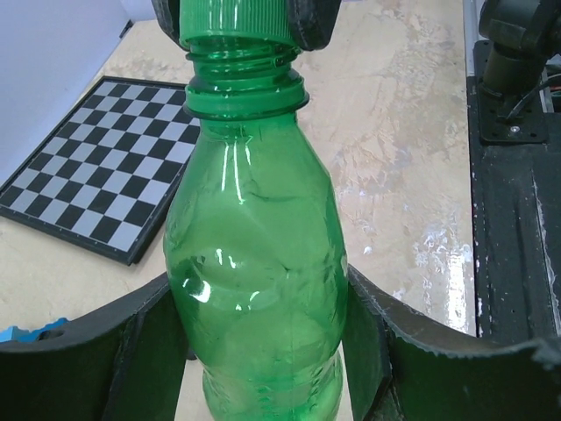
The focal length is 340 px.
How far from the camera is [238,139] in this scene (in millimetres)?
91

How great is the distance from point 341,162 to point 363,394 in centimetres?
37.9

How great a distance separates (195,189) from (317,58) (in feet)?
1.821

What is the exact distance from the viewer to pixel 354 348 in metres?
0.107

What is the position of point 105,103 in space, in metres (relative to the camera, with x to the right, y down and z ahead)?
(-0.323, -0.195, 0.605)

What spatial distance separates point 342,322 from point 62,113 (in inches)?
30.33

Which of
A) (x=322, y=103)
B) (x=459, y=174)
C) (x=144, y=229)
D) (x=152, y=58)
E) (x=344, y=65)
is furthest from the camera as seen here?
(x=152, y=58)

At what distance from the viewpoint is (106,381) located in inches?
2.73

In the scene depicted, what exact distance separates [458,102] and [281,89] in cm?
46.1

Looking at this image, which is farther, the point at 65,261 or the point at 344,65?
the point at 344,65

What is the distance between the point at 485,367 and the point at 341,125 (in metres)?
0.470

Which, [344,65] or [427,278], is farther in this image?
[344,65]

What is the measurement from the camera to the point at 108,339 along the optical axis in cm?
7.1

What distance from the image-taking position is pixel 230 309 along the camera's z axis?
0.318 feet

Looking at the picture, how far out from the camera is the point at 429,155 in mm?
429

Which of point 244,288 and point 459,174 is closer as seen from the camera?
point 244,288

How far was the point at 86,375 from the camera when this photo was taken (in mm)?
62

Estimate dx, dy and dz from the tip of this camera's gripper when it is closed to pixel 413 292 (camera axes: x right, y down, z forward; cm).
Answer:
(13.8, 5.6, 19.8)

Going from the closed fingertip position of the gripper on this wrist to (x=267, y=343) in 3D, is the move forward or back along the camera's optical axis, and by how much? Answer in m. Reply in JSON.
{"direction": "back", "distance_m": 0.048}

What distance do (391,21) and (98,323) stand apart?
2.194ft

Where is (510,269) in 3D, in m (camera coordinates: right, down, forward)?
(0.221, 0.056, 0.333)

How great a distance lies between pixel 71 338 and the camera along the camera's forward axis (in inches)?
2.70

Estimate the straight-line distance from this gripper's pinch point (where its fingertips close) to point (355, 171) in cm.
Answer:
31.8

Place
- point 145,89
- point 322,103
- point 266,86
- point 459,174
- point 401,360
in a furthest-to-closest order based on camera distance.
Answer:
point 145,89 > point 322,103 > point 459,174 > point 266,86 > point 401,360

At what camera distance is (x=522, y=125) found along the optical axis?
41.0cm

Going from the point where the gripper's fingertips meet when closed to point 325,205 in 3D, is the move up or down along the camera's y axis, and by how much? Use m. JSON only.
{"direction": "up", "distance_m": 0.027}

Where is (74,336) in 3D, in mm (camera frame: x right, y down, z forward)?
(-44, 26, 70)
